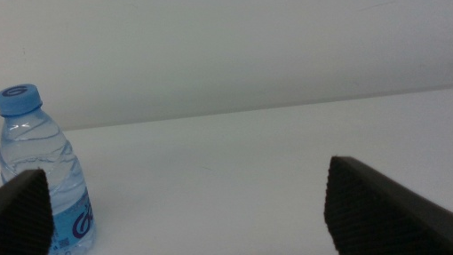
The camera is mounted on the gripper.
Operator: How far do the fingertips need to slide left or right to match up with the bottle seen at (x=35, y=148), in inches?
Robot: Just about 5 in left.
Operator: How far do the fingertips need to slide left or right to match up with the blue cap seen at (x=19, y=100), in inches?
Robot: Just about 5 in left.
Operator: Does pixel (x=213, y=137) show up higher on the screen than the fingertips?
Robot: Yes.
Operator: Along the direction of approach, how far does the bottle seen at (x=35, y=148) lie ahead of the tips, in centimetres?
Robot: 19 cm more.
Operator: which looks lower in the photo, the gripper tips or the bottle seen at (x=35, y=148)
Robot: In the photo, the gripper tips appear lower than the bottle seen at (x=35, y=148).
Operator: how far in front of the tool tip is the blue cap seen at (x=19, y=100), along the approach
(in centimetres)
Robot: Approximately 20 cm.
